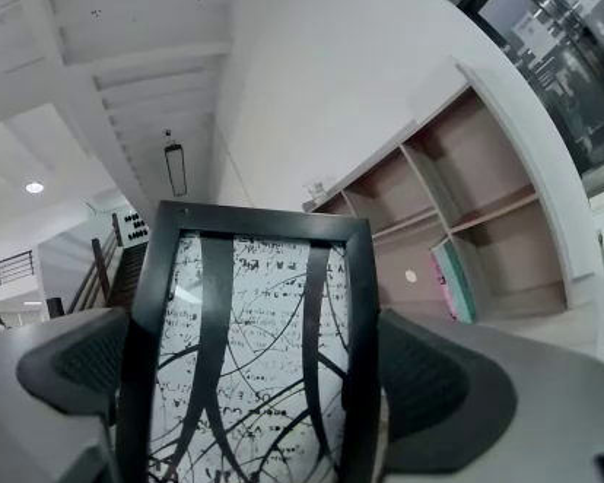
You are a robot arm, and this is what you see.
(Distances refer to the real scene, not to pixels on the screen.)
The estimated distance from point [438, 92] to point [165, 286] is 753 mm.
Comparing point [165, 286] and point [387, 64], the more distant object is point [387, 64].
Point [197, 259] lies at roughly 96 mm from the camera.
